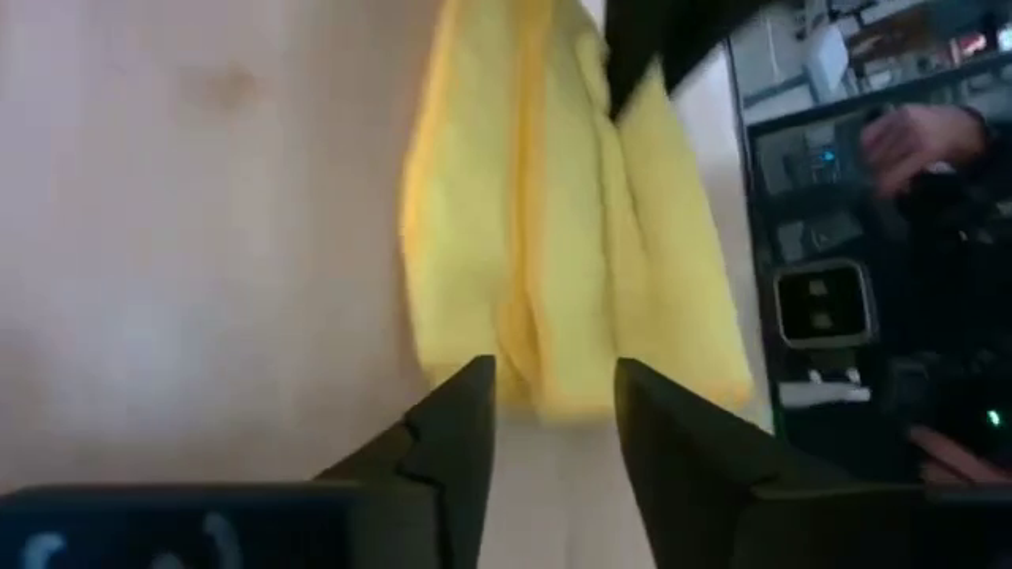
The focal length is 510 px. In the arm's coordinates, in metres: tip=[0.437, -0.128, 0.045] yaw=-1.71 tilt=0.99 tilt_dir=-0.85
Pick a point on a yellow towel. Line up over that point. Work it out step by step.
Yellow towel: pixel (563, 263)
Spot straight below the gripper: (455, 393)
Gap right in the picture ≈ 0.034 m
Gap up in the picture ≈ 0.044 m
Picture right, in the arm's axes = (cos(yaw), sin(yaw)) = (cos(-1.71), sin(-1.71)) = (-0.139, -0.990)
Picture up, in the arm's axes = (-sin(yaw), cos(yaw)) = (0.990, -0.139)
Move = gap right · picture right + gap up · picture up = 0.034 · (-0.139, -0.990) + 0.044 · (0.990, -0.139) = (0.039, -0.040) m
Goal = tip + move = (0.437, -0.128) + (0.039, -0.040) = (0.476, -0.168) m
Distance to move = √(0.039² + (-0.040)²) = 0.056 m
Lined up to begin with (within 0.02 m)? 0.056 ≥ 0.02, so no
